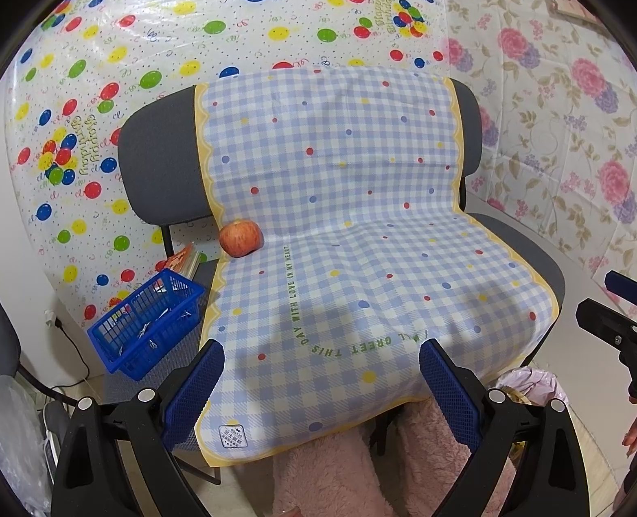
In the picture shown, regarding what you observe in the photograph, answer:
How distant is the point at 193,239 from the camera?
1.960 feet

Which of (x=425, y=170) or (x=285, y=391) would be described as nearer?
(x=285, y=391)

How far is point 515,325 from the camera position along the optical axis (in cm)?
27.0

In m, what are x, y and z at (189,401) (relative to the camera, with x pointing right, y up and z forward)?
(-0.046, -0.049, 0.069)

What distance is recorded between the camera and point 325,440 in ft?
0.894

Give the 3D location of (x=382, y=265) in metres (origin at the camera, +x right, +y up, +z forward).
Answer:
(0.100, -0.011, 0.385)

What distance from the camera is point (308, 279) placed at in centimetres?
37.8

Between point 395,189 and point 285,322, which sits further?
point 395,189

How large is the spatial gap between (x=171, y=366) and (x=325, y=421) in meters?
0.211

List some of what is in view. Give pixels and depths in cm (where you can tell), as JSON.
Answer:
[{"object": "blue basket", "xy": [149, 322]}, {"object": "checked cloth", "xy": [359, 241], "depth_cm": 46.2}, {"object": "chair", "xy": [159, 167], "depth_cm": 39.6}, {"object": "red apple", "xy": [241, 237], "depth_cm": 44.5}]

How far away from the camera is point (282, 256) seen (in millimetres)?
448

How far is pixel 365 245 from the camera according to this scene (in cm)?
44.0

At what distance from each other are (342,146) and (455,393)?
0.472 metres

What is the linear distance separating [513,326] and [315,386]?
28.8cm

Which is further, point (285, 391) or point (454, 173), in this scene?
point (454, 173)

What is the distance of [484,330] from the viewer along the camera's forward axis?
10.66 inches

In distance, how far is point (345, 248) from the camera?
1.483 ft

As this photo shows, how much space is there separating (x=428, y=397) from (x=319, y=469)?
173 millimetres
